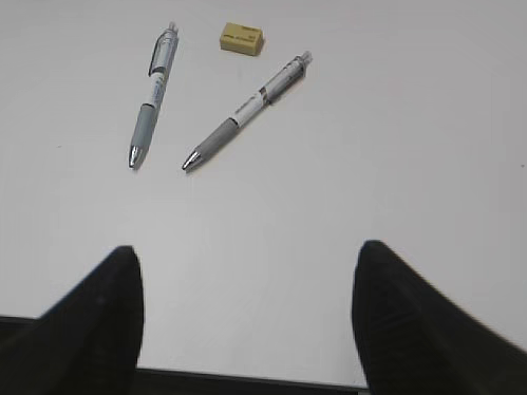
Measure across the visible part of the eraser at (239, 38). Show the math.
Actual size ~ 3.5 cm
Endpoints: (221, 35), (262, 43)
Size in the image = sqrt((262 - 221)**2 + (43 - 35)**2) = 42 px
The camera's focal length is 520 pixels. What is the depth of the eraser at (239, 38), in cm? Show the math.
Distance from the camera = focal length * actual size / size in the image = 520 * 3.5 / 42 = 43.3 cm
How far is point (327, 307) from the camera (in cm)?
32.6
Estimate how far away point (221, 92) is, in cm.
41.8
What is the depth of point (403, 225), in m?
0.352
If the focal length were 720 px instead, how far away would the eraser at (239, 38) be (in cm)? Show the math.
Distance from the camera = focal length * actual size / size in the image = 720 * 3.5 / 42 = 60.0 cm
